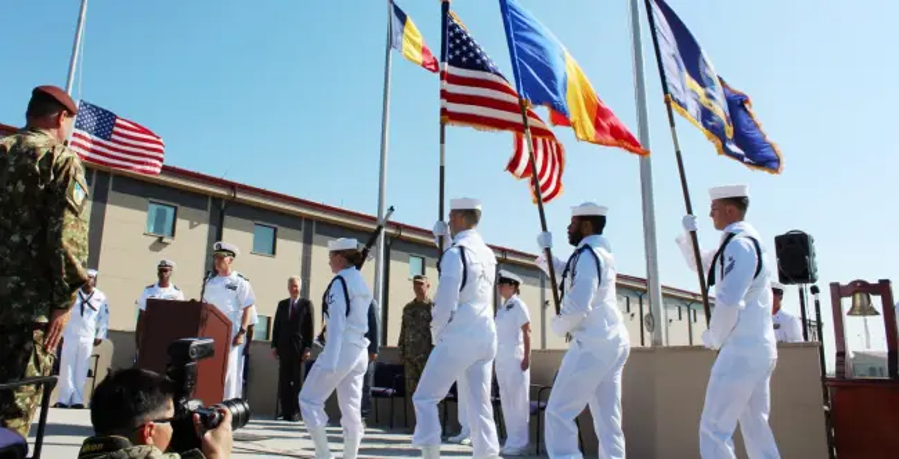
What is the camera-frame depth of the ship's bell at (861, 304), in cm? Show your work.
Edge pixels: (846, 312), (879, 312)
Physical size across the view: about 36.1 cm
Size in the image = 879 - 846 = 33 px
Focal length: about 700 px
Depth = focal length * physical size / size in the image = 700 * 36.1 / 33 = 765.8 cm
